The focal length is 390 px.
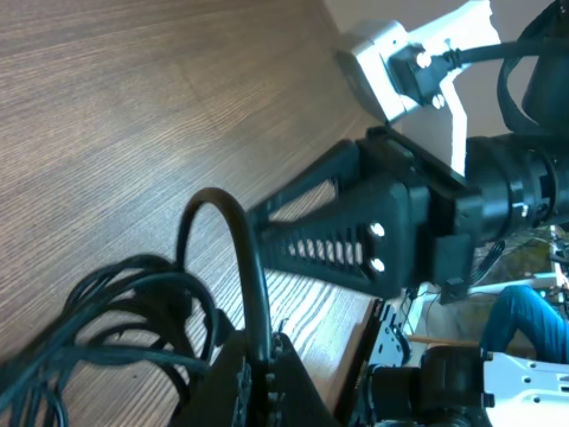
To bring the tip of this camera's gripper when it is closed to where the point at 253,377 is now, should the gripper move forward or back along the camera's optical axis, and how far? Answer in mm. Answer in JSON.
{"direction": "back", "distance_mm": 18}

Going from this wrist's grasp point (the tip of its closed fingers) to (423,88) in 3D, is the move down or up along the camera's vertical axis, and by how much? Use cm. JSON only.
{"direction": "up", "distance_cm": 8.6}

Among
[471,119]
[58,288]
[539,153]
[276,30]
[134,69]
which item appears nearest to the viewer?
[539,153]

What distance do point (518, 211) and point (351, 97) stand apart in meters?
0.591

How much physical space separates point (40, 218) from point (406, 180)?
0.265 meters

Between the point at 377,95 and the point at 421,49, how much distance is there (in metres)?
0.024

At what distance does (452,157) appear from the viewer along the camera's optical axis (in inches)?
7.07

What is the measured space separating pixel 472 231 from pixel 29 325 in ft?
0.937

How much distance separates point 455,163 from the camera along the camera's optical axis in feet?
0.595

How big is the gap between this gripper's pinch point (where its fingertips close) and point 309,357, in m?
0.398

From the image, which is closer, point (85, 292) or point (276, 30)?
point (85, 292)

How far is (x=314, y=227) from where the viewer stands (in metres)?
0.186

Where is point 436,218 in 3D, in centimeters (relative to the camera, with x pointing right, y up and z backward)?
(6.9, -0.2, -18.0)

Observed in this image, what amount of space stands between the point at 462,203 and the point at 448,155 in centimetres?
2.7

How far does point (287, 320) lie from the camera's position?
17.84 inches

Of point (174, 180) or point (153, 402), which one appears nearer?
point (153, 402)

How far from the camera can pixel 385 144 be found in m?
0.212

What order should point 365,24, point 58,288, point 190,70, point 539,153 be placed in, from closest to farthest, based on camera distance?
point 365,24
point 539,153
point 58,288
point 190,70

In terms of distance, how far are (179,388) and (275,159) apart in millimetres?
308

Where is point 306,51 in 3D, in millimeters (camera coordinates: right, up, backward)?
(37, 279, -664)

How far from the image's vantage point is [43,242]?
0.280m

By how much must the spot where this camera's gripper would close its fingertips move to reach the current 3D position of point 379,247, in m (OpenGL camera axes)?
(0.052, 0.018, -0.093)

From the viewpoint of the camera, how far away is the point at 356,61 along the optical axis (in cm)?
16.4

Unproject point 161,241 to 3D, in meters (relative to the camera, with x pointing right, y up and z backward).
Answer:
(-0.116, -0.026, -0.358)

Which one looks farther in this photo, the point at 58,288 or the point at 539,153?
the point at 58,288

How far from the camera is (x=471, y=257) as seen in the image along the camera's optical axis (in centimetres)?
18.0

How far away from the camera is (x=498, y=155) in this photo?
200mm
